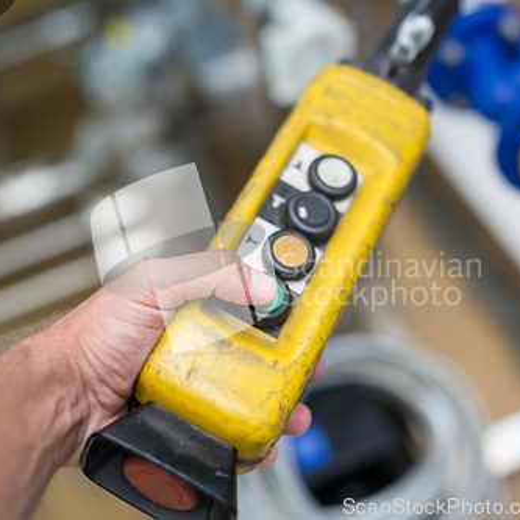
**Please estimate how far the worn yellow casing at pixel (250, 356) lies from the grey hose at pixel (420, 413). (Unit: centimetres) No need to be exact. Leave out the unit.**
35

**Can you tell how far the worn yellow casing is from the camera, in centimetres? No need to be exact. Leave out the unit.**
40

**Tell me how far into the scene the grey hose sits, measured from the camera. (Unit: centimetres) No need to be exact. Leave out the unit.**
71

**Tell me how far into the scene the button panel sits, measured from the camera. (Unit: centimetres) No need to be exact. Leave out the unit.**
44

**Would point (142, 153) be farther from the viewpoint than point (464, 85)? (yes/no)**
Yes

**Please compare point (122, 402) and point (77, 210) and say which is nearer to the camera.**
point (122, 402)

